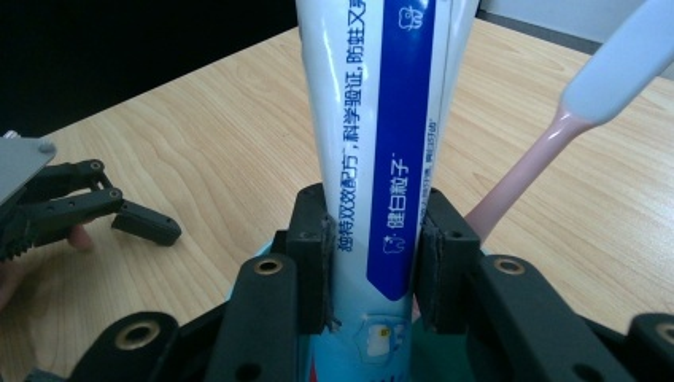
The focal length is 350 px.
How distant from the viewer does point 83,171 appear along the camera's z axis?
0.21m

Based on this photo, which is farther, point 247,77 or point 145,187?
point 247,77

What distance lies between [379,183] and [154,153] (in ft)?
0.98

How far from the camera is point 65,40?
0.62 metres

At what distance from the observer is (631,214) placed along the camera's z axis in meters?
0.22

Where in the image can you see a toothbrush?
(557,136)

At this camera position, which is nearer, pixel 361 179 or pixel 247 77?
pixel 361 179

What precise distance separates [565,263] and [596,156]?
101mm

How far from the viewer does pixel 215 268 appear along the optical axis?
0.750 feet

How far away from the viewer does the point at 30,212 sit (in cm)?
18.1

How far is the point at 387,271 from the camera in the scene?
0.08m

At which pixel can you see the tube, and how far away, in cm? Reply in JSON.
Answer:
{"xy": [382, 144], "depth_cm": 7.1}

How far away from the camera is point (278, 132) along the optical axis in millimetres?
312

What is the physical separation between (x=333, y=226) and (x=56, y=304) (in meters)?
0.24

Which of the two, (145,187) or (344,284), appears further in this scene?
(145,187)

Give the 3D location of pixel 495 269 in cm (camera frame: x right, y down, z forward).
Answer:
(3.3, 1.6, 7.0)

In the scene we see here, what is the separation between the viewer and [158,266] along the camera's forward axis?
0.23 meters

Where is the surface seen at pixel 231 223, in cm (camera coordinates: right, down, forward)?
(-7.6, 2.3, 25.1)
